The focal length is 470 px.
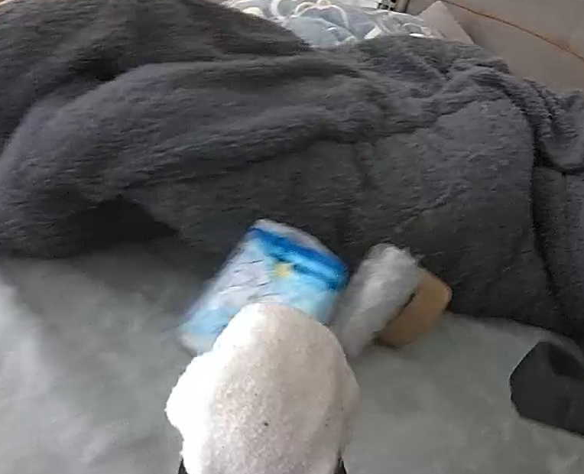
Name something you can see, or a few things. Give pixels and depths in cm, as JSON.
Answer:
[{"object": "white fluffy ball", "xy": [264, 421], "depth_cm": 9.0}, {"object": "big dark grey fleece blanket", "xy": [303, 131], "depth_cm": 25.7}, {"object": "blue tissue pack", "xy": [264, 284], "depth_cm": 21.7}, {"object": "brown tape roll", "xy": [420, 310], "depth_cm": 25.6}, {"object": "bubble-wrap roll", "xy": [374, 296], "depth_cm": 24.1}]

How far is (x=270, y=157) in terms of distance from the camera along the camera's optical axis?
24.5 cm

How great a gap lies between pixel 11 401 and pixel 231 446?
129 millimetres

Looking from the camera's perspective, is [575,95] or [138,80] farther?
[575,95]

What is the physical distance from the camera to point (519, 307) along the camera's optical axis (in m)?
0.343

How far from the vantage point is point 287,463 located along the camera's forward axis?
0.087m

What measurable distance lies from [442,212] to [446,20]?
1.588 m

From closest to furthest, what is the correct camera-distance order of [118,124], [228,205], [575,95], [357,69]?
[118,124] < [228,205] < [357,69] < [575,95]

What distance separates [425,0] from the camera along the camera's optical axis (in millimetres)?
1811

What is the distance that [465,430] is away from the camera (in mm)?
226

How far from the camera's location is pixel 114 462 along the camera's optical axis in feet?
0.501

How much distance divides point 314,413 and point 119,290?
0.187 metres

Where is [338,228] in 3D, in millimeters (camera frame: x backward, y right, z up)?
(-264, 26, 5)

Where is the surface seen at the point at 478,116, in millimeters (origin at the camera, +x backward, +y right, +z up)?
(-345, 146, 100)

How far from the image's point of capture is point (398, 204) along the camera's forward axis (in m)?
0.273

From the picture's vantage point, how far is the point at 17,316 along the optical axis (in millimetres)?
197

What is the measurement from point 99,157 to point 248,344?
0.142 m

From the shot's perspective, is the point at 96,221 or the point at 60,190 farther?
the point at 96,221
